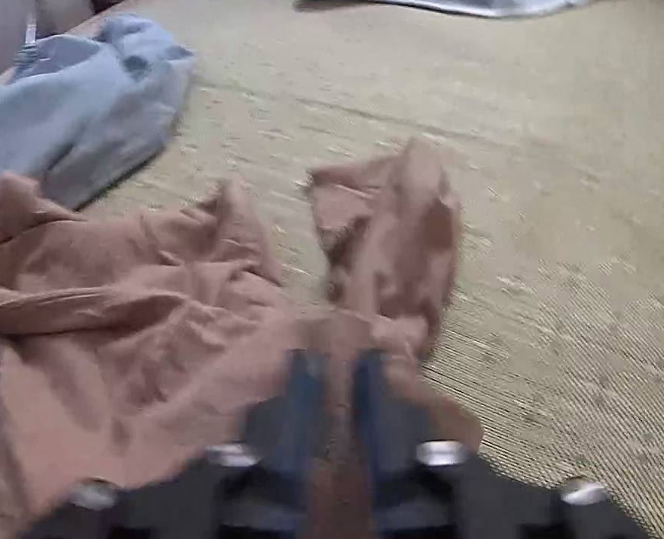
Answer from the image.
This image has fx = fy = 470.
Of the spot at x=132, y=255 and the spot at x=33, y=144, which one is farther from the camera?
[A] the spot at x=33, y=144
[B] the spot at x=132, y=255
A
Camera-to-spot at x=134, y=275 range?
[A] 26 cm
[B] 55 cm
A
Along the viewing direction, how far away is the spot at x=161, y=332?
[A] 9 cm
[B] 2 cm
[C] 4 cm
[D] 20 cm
D
